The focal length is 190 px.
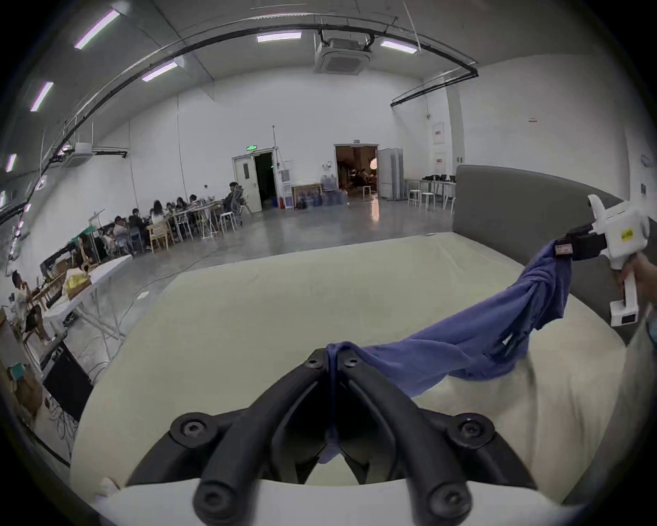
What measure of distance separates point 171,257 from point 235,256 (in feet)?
5.775

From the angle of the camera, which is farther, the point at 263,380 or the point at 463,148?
the point at 463,148

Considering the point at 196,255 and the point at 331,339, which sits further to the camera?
the point at 196,255

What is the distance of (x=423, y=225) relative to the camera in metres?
3.506

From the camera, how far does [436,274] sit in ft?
2.577

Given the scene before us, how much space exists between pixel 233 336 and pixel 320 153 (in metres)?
6.842

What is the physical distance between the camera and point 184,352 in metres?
0.473

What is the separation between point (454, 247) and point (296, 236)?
9.289ft

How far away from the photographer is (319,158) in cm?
614.4

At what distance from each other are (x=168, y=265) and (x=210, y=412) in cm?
347.4

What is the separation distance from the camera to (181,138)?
460.8 cm

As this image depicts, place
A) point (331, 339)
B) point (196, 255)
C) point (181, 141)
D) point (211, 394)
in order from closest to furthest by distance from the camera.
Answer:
point (211, 394)
point (331, 339)
point (196, 255)
point (181, 141)

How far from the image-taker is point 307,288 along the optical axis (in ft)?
2.589

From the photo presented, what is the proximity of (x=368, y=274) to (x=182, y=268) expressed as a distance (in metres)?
2.940

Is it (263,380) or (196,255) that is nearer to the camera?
(263,380)

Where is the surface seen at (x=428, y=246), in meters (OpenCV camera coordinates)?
(0.601, -0.104, 1.081)

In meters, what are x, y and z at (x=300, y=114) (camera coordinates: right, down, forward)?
(-0.972, -5.086, 5.344)

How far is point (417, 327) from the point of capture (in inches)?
20.72

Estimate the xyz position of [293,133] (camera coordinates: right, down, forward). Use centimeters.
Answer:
(-119.7, -441.4, 558.9)

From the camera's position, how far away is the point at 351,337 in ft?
1.732

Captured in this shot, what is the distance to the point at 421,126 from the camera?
6.210 metres

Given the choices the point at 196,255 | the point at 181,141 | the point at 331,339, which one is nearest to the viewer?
the point at 331,339

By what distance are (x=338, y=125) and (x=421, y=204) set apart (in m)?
3.967
